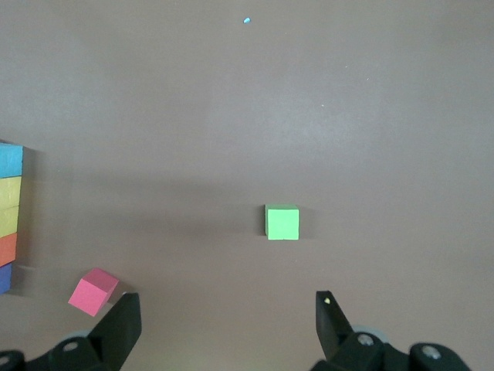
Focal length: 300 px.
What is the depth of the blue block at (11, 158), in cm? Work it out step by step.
Actual size ≈ 6.3 cm
Edges: (11, 144), (11, 176)
Size in pixels = 176 - 144 = 32 px
Depth = focal length * actual size / size in pixels = 300 * 6.3 / 32 = 59.1 cm
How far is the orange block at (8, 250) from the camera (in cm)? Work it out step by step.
Actual size ≈ 6.1 cm
Edges: (8, 235), (8, 263)
Size in pixels = 263 - 235 = 28 px
Depth = focal length * actual size / size in pixels = 300 * 6.1 / 28 = 65.4 cm
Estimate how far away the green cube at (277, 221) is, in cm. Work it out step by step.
Actual size ≈ 6.2 cm
Edges: (265, 221), (298, 221)
Size in pixels = 298 - 265 = 33 px
Depth = focal length * actual size / size in pixels = 300 * 6.2 / 33 = 56.4 cm
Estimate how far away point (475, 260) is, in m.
0.637
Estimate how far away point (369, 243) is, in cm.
63.4
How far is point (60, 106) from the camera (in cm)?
60.1
